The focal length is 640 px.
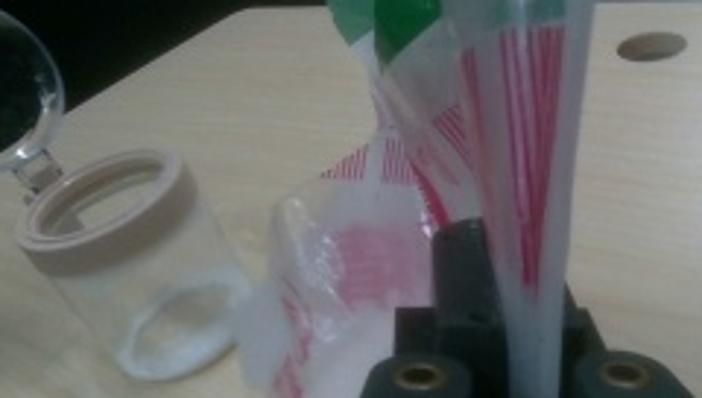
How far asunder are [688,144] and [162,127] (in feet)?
1.436

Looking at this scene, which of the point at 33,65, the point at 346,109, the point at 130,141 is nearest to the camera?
the point at 33,65

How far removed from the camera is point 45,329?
39.9 centimetres

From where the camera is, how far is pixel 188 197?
0.994 ft

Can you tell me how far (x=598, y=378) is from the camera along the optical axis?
66mm

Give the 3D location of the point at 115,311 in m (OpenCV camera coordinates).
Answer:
(-0.105, 0.051, 0.299)

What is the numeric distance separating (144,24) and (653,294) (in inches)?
41.36

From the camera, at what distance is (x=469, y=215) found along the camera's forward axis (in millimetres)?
124

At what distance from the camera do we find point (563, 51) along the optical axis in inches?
2.80

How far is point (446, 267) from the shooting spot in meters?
0.092

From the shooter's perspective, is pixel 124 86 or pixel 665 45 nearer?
pixel 665 45

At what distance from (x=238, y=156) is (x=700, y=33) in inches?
14.04

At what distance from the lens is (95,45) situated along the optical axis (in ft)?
3.569

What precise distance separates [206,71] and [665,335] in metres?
0.539

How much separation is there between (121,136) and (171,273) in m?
0.342

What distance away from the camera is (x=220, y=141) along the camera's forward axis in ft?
1.757

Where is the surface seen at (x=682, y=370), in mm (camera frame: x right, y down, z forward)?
(132, 68, 236)

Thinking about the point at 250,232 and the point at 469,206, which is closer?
the point at 469,206

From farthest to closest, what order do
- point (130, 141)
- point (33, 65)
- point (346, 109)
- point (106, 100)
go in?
1. point (106, 100)
2. point (130, 141)
3. point (346, 109)
4. point (33, 65)

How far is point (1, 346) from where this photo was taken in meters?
0.399

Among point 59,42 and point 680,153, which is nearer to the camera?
point 680,153

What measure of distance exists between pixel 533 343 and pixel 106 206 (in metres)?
0.297

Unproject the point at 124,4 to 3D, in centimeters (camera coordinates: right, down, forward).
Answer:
(-37.0, -32.1, 111.1)
